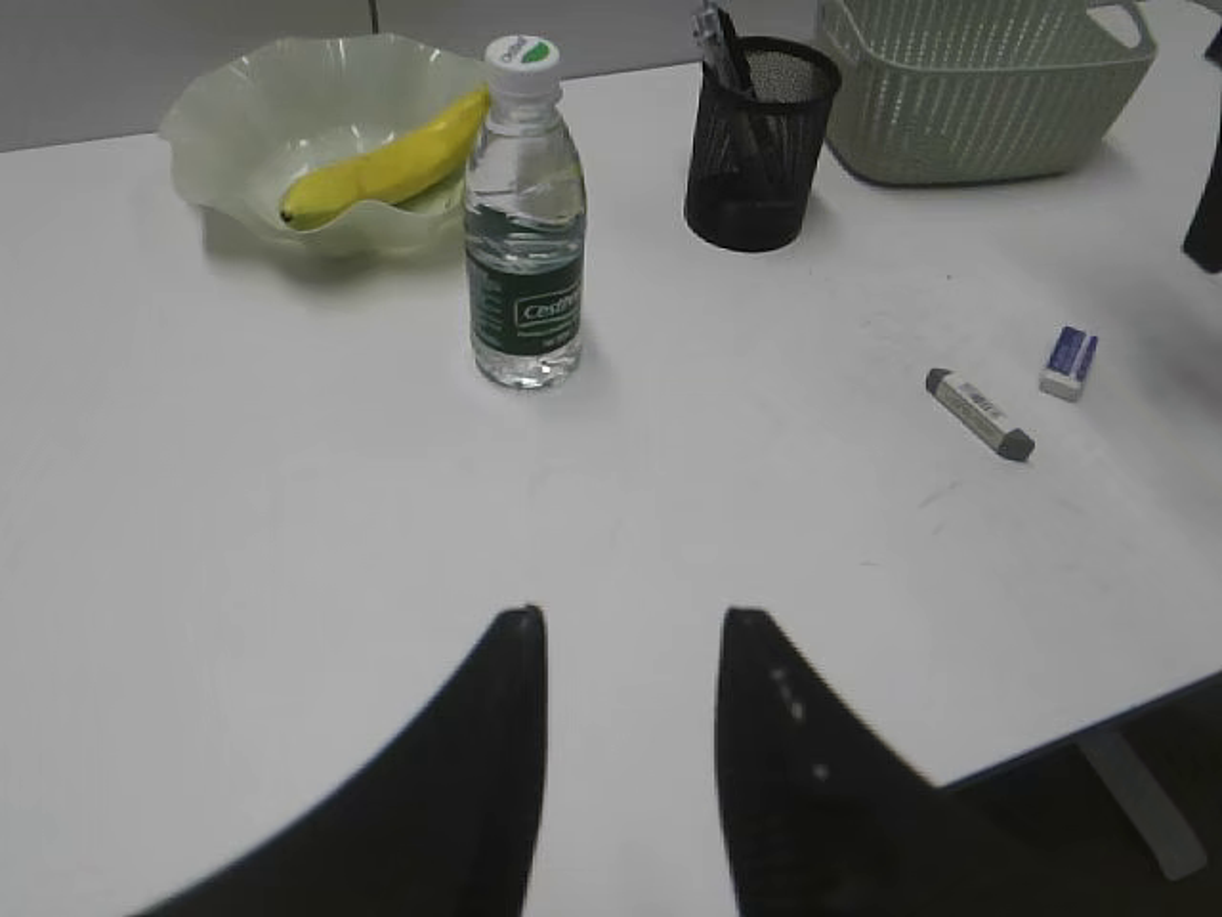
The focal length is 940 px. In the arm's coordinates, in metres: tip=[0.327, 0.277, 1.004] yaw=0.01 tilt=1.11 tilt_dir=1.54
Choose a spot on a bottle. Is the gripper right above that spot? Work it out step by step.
Bottle: at (524, 167)
Spot straight below the gripper: below the image
Offset right in the image ~ -0.033 m
Offset up in the image ~ 0.303 m
Image right, in the arm's axes = (cos(yaw), sin(yaw)) = (cos(0.01), sin(0.01)) = (1.000, 0.010)
Image up, in the arm's axes = (-sin(yaw), cos(yaw)) = (-0.010, 1.000)
Move = offset right * image right + offset up * image up = -0.033 * (1.000, 0.010) + 0.303 * (-0.010, 1.000) = (-0.036, 0.303) m
New position = tip + move = (0.327, 0.277) + (-0.036, 0.303) = (0.291, 0.580) m
Distance to move = sqrt((-0.036)**2 + 0.303**2) = 0.305 m
Lined up (within 0.02 m)? 0.305 >= 0.02, so no
